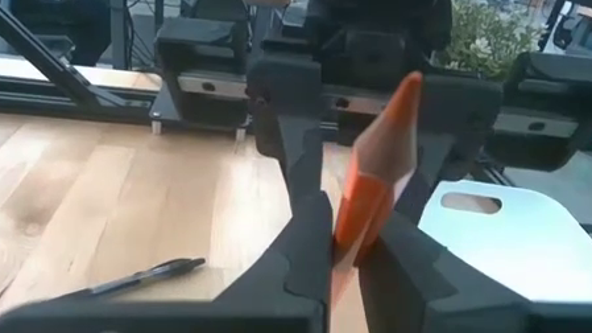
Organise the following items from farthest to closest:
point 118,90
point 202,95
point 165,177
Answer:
point 118,90
point 165,177
point 202,95

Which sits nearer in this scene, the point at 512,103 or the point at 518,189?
the point at 512,103

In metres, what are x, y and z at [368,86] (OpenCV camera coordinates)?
(0.031, -0.034, 0.181)

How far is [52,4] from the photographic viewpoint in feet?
5.654

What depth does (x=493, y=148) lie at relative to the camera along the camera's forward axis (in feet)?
0.634

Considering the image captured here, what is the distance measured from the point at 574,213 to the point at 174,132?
214.2cm

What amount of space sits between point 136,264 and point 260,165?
0.653 feet

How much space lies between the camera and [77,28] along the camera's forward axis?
1.786 meters

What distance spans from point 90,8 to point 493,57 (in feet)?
5.928

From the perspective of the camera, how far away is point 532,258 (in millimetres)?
385

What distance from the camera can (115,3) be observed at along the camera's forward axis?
1720mm

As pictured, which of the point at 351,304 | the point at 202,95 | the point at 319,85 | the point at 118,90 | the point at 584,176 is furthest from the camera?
the point at 584,176

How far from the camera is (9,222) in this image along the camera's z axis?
14.26 inches

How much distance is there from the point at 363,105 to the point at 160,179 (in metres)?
0.323

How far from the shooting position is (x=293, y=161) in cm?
16.1

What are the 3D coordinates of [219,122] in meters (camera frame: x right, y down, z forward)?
(-0.038, -0.022, 0.212)

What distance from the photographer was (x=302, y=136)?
16.5 centimetres

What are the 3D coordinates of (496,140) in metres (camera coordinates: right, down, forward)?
(0.090, -0.012, 0.192)

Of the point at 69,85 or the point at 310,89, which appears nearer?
the point at 310,89

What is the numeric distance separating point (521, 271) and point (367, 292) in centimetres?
37.1

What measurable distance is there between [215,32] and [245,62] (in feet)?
0.059

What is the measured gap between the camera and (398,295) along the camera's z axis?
6.9 centimetres

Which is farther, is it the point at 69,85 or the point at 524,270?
the point at 69,85
